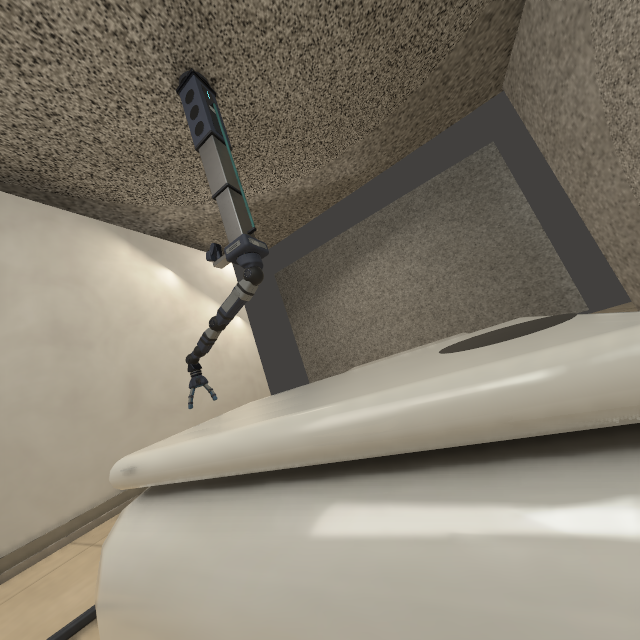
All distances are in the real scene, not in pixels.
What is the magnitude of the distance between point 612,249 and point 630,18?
4.257 ft

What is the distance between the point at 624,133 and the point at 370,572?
2.378 m

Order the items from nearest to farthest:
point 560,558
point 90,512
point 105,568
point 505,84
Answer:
point 560,558, point 105,568, point 90,512, point 505,84

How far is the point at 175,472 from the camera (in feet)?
0.667

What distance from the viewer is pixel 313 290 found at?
408.3 centimetres

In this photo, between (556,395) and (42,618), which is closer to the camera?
(556,395)

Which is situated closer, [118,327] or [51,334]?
[51,334]

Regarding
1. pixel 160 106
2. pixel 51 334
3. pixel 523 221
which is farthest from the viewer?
pixel 523 221

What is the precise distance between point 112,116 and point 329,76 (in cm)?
144.9

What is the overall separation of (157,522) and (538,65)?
2982mm

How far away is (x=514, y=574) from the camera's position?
86 mm

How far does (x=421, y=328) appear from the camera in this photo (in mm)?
3289

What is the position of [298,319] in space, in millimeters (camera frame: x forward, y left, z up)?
(4222, 391, 9)

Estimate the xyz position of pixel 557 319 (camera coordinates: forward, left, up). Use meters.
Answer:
(0.169, -0.173, 0.000)

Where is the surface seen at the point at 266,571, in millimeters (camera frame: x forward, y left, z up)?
(133, 31, -144)

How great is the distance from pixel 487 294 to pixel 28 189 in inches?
175.65

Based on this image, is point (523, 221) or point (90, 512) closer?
point (90, 512)

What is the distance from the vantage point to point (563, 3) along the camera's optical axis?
132.2cm

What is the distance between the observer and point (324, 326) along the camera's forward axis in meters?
3.983

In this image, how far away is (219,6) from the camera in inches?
46.66

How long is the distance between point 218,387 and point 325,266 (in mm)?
2595

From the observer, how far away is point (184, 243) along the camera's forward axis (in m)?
2.781

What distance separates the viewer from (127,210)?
2.110 metres
